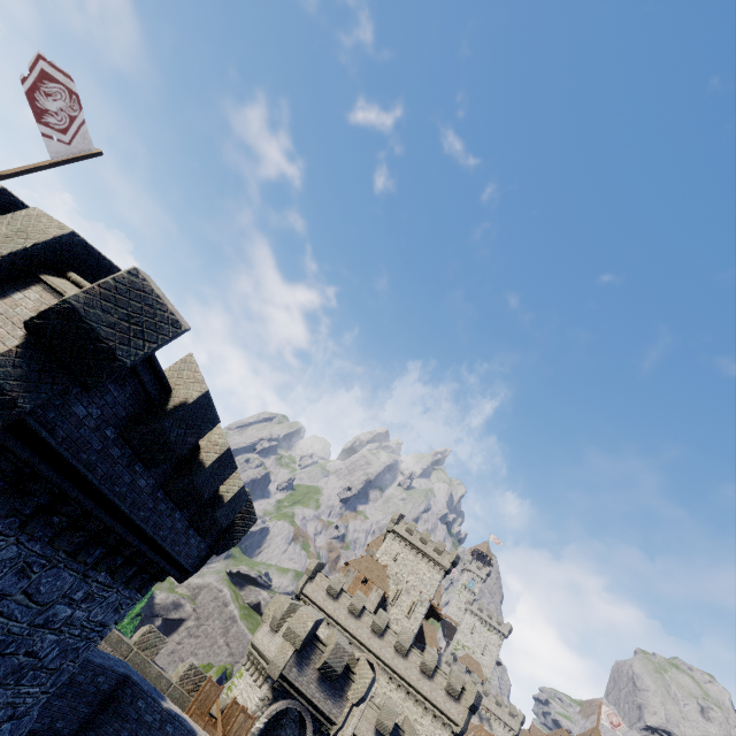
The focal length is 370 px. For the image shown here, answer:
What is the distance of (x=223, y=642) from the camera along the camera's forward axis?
66938mm

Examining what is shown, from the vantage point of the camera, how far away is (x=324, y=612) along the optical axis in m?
40.1

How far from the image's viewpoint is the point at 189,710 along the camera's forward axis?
1848cm

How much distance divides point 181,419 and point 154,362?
4.50 ft

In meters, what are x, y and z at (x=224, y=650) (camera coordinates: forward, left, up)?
(65.88, 25.63, -50.54)

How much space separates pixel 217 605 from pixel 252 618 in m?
7.28

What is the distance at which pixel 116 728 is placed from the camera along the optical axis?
14555mm

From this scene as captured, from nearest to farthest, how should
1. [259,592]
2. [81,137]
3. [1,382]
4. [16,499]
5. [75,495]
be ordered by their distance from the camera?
[1,382]
[16,499]
[75,495]
[81,137]
[259,592]

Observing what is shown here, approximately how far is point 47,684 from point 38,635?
2.65 meters

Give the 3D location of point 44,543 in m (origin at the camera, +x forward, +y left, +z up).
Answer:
(7.70, 6.78, -3.67)

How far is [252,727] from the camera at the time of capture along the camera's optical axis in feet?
66.6

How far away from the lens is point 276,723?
78.8 ft

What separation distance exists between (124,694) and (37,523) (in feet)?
43.8

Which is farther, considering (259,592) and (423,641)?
(259,592)

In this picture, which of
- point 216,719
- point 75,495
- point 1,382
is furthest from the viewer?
point 216,719

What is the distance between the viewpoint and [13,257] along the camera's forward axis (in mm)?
6453

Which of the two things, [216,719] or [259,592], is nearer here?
[216,719]

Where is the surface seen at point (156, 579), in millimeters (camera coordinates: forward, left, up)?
(11719, 6720, -6720)

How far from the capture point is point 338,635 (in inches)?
935

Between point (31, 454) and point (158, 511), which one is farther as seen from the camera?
point (158, 511)

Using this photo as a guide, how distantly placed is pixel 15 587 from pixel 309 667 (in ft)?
66.4

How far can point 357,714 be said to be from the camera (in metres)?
32.0

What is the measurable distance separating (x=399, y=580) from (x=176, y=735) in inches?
1720
